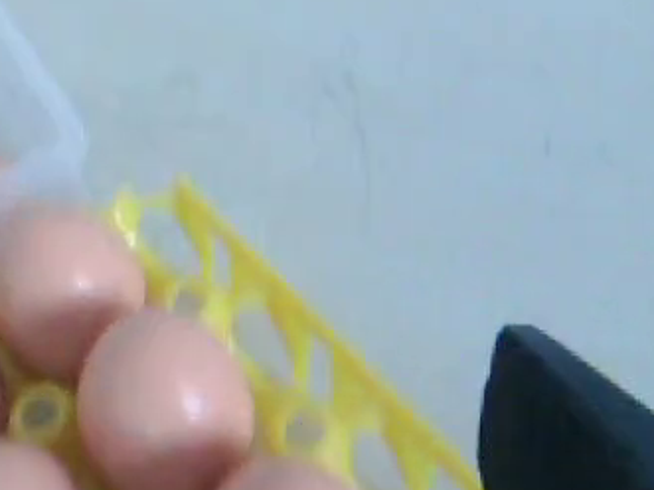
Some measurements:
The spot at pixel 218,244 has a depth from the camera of 31.1 centimetres.
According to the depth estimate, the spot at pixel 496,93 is 37.4 centimetres from the camera.
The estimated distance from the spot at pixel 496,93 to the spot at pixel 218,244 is 13.0 centimetres.
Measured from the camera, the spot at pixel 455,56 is 38.7 centimetres away.
